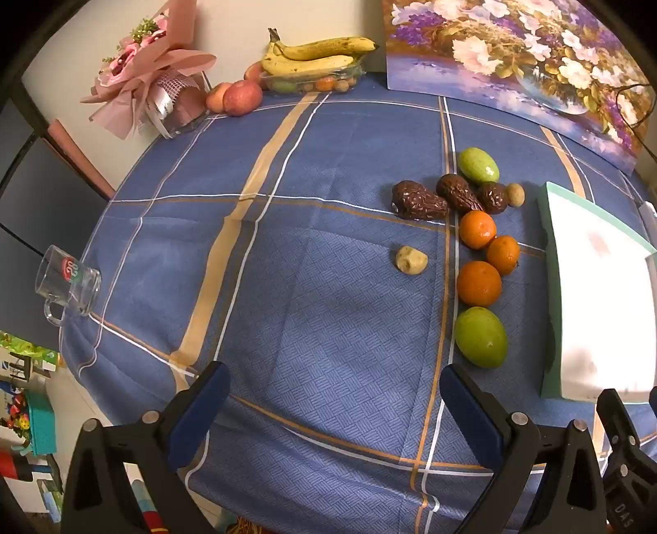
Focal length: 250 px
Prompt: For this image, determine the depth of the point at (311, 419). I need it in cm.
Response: I'd estimate 17.4 cm.

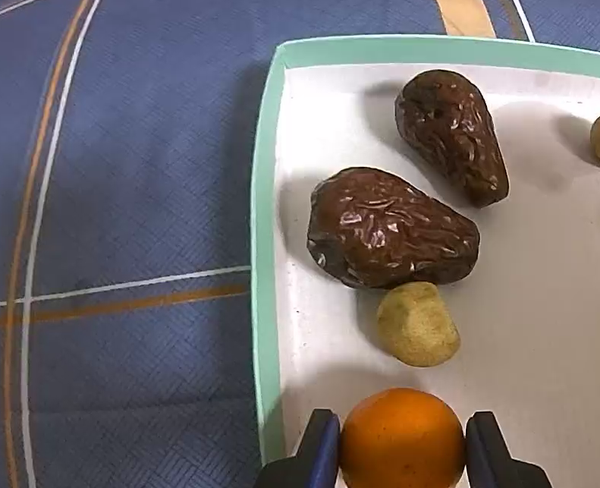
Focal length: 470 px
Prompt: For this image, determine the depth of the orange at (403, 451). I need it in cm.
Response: I'd estimate 9.7 cm.

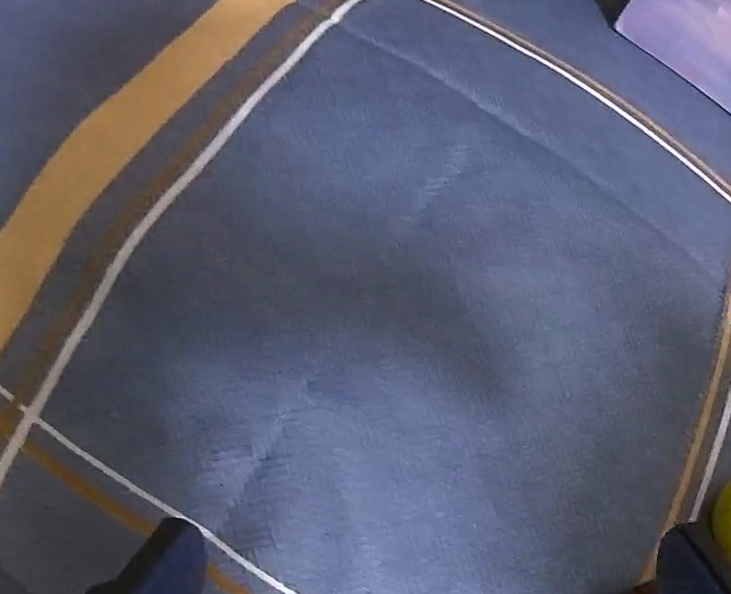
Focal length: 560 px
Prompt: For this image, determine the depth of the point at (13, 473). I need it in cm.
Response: I'd estimate 12.6 cm.

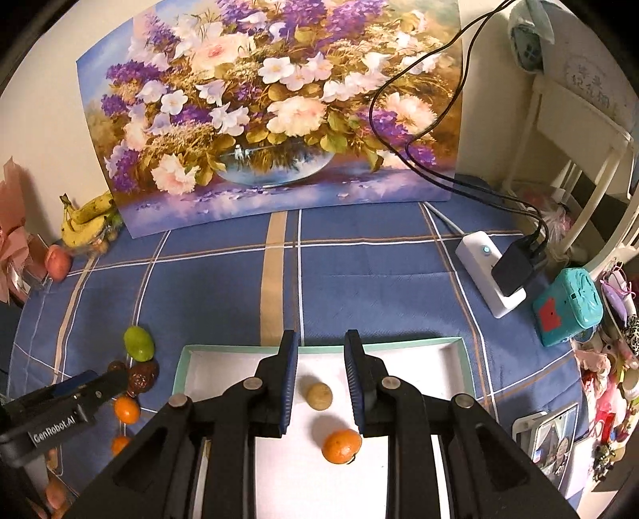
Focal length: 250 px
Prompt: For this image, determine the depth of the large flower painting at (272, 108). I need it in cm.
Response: I'd estimate 25.3 cm.

